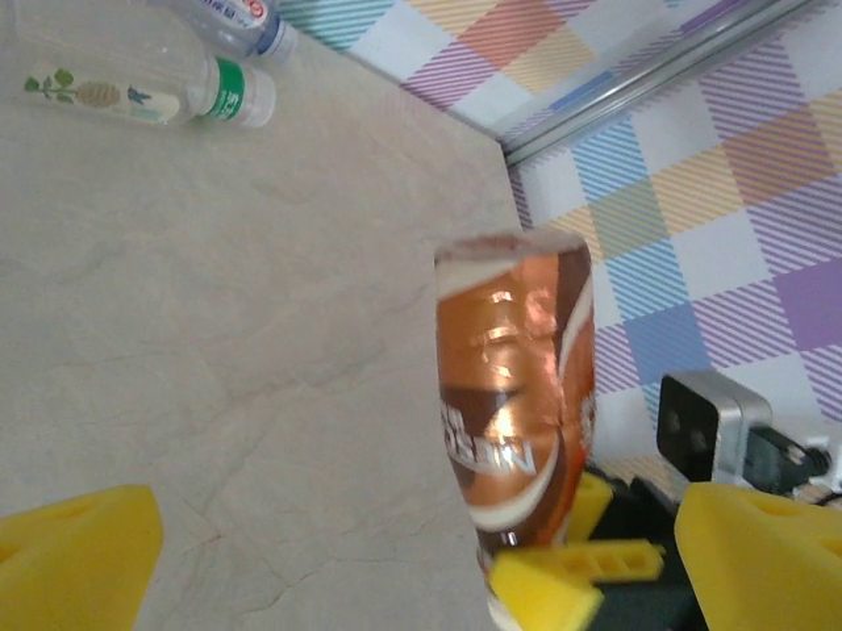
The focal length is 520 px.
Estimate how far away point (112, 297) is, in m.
0.289
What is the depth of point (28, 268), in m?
0.263
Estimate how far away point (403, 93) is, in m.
0.590
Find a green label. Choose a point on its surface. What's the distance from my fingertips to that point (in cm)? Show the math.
Where the fingertips would meet: pixel (417, 512), depth ≈ 9.3 cm
Green label: pixel (232, 79), depth ≈ 34.0 cm
Forward = object depth - fingertip depth = 34.0 - 9.3 = 24.7 cm
Right of the fingertips ≈ -12.1 cm
Down from the fingertips ≈ -19.3 cm
Total distance = √(forward² + right² + down²) = √(24.7² + (-12.1)² + (-19.3)²) = 33.6 cm
